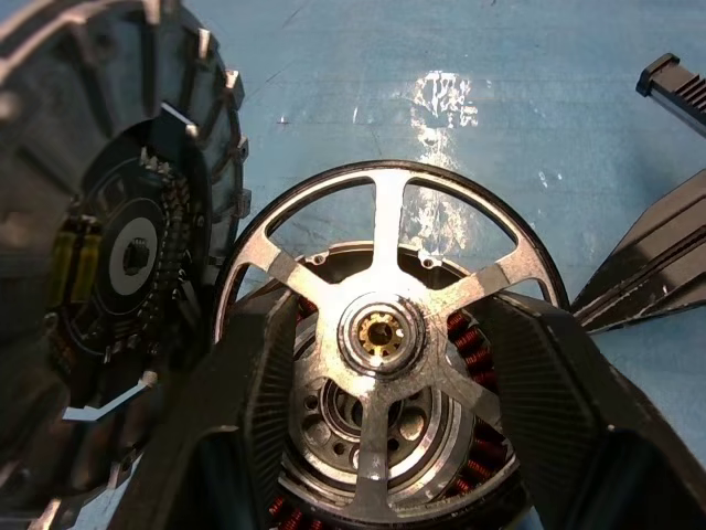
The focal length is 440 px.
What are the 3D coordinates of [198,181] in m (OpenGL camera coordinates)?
(-0.036, 0.021, -0.100)

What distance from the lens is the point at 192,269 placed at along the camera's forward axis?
0.348ft

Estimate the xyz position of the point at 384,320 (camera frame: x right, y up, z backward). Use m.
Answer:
(0.007, -0.011, -0.096)

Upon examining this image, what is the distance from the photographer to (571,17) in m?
0.249

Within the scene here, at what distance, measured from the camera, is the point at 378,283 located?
0.097 metres

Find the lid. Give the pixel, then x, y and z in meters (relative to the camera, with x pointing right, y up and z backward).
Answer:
(121, 254), at (-0.044, 0.003, -0.083)

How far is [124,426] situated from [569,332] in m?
0.087

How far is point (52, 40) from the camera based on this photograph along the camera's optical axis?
5.5cm

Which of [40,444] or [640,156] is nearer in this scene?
[40,444]

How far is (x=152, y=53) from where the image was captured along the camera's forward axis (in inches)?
2.84

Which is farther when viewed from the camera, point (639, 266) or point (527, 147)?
point (527, 147)

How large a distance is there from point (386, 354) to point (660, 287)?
78mm

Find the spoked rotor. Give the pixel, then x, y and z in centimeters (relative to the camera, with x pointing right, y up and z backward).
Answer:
(384, 332), at (0.7, -1.4, -9.7)

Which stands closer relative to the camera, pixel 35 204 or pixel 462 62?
pixel 35 204

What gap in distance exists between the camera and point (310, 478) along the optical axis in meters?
0.097

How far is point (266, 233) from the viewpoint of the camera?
0.363ft

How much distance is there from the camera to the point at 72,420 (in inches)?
2.90

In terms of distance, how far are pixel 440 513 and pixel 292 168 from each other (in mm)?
168
